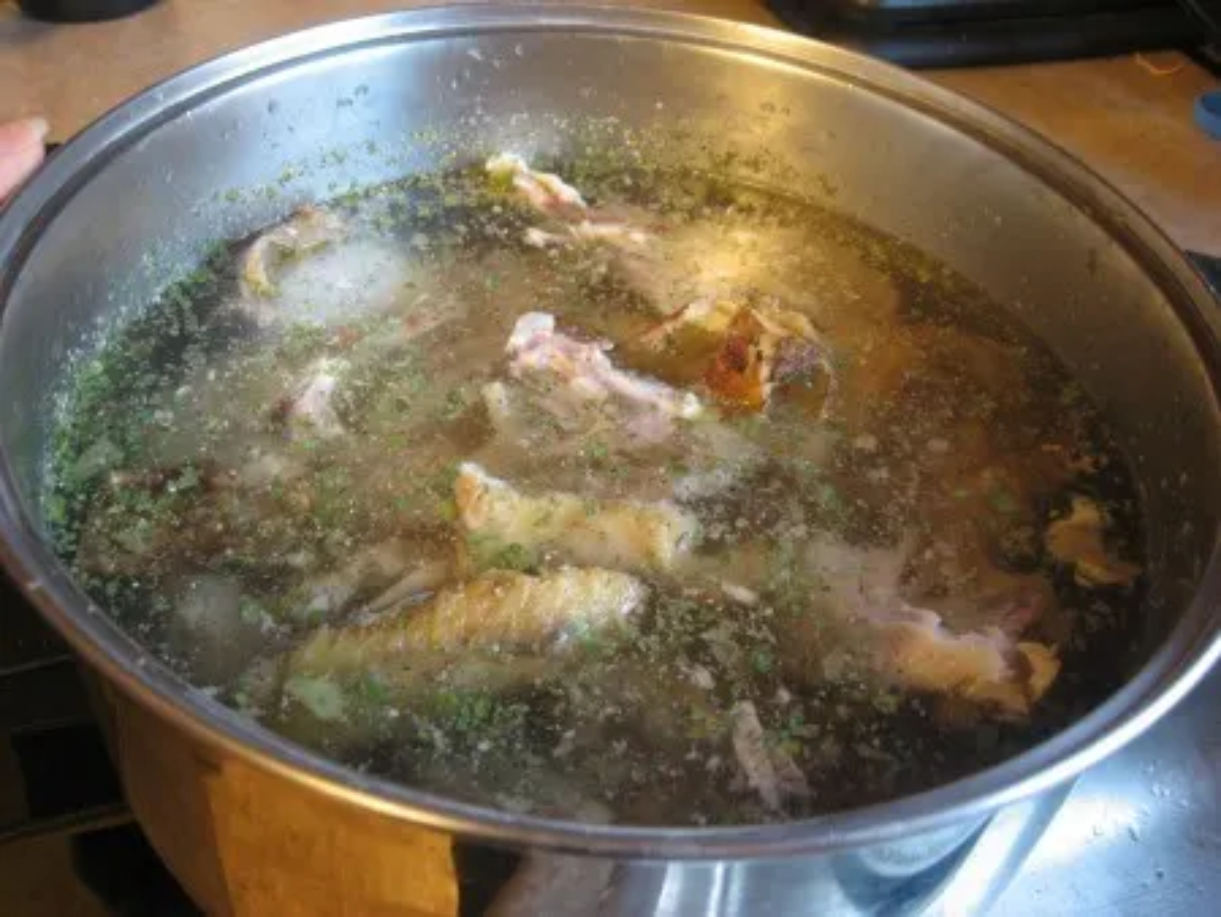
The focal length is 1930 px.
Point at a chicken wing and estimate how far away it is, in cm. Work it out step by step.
Location: (573, 524)
Edges: (457, 500), (690, 546)
Apparent span = √((690 − 457)² + (546 − 500)²) = 237 px
Physical span ≈ 6.0 cm
Distance from the camera = focal length × physical span / apparent span = 1930 × 6.0 / 237 = 48.9 cm
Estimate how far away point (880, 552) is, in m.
0.497
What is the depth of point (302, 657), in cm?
45.4
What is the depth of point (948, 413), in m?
0.540
